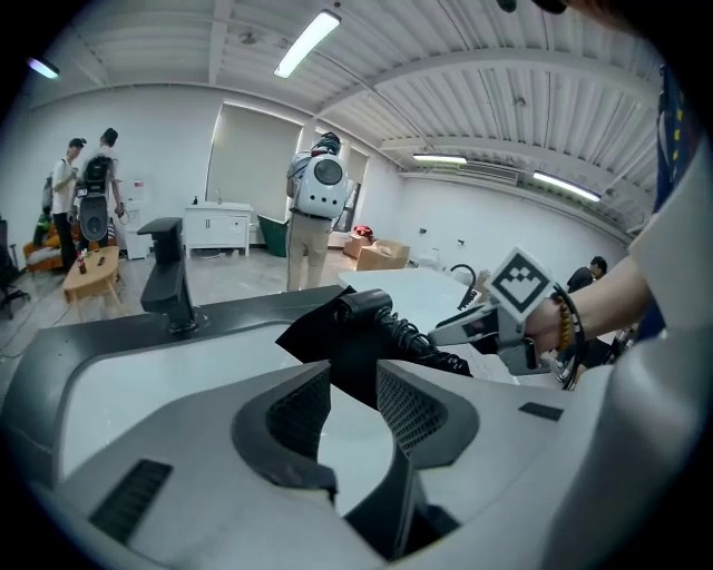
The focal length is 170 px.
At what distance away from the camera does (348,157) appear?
354.7 cm

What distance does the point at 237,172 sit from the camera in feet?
7.604

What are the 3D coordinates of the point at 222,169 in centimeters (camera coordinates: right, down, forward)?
(-224.8, -191.9, 212.3)

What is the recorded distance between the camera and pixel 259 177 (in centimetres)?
261.0

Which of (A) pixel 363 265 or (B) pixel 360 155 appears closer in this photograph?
(A) pixel 363 265

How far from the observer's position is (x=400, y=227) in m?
5.129

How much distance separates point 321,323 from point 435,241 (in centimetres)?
489.0

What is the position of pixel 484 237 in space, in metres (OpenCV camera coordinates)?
(3.213, -1.067, 3.435)

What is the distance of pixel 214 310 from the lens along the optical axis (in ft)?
0.944

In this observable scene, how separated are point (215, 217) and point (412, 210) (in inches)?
192.97

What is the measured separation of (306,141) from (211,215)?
2.354 meters

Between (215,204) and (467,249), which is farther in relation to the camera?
(467,249)

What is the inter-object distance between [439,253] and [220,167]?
5.325 metres

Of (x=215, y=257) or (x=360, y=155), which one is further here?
(x=360, y=155)

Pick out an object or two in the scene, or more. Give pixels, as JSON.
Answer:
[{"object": "beaded bracelet", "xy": [564, 330]}]

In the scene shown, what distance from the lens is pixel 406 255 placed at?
3119 mm

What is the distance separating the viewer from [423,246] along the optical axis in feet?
15.228

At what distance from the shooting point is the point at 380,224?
5.001 metres
